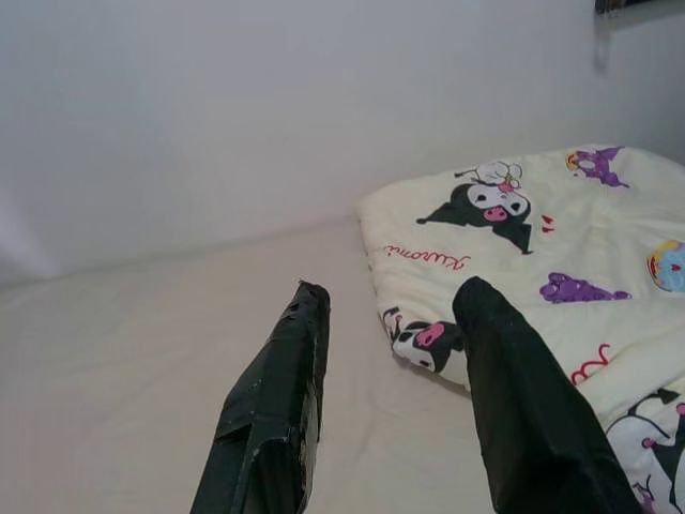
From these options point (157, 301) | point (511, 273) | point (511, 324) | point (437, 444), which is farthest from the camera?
point (157, 301)

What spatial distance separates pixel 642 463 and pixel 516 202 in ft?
1.71

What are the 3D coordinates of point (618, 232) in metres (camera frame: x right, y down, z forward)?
(0.454, -0.039, 0.724)

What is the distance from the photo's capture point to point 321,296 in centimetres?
9.9

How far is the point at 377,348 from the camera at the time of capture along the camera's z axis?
66.9cm

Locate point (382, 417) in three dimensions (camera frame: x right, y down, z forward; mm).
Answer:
(49, 211, 574)

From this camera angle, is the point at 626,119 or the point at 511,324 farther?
the point at 626,119

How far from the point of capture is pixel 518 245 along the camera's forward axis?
2.414 ft

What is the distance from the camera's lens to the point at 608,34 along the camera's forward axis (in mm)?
885

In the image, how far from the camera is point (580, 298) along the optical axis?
0.60 m

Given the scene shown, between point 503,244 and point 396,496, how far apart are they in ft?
1.44

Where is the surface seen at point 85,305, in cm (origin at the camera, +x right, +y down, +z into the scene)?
(-54.2, 10.3, 90.6)

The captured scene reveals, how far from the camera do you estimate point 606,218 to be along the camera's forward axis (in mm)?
765

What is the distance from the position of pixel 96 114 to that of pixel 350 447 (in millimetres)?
776

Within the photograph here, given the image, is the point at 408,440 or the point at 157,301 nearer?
the point at 408,440

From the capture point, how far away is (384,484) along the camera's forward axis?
504mm

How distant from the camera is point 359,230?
0.96 meters

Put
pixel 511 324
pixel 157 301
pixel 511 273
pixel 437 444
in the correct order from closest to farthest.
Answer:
pixel 511 324
pixel 437 444
pixel 511 273
pixel 157 301

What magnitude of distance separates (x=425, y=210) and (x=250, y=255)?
38.6cm

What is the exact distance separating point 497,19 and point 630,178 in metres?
0.40

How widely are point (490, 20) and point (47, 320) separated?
1.07 metres

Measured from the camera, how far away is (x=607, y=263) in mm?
659

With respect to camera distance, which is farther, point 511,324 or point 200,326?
point 200,326
